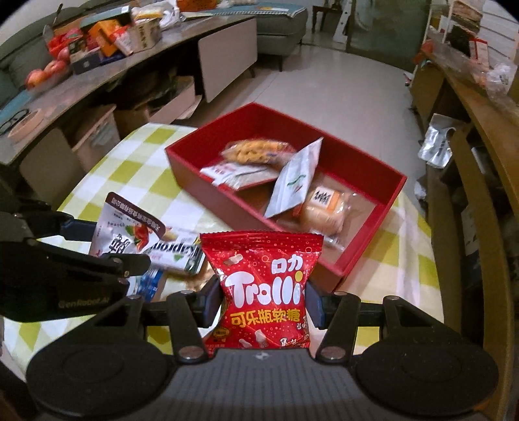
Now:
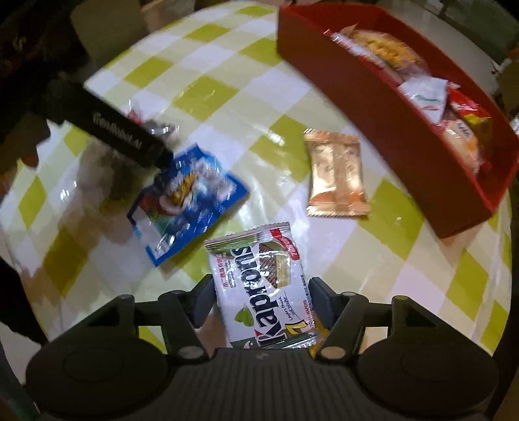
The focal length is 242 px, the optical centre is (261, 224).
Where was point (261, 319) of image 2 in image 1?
hidden
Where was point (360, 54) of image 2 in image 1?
[221, 182]
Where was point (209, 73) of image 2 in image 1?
hidden
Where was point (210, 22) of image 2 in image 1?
[126, 158]
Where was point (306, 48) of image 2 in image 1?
[190, 181]
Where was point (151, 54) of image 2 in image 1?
[87, 201]
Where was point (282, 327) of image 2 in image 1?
hidden
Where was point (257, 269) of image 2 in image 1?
hidden
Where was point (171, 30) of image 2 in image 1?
[98, 172]
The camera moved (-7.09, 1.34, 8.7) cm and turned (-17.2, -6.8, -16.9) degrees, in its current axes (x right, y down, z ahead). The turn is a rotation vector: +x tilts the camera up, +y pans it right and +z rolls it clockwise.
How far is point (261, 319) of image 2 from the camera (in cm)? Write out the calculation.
Same point in image 1: hidden, so can't triangulate
Depth ≈ 12.6 cm
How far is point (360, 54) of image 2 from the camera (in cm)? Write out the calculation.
Same point in image 1: (221, 182)
Lens distortion: too large to triangulate
Depth ≈ 15.0 cm
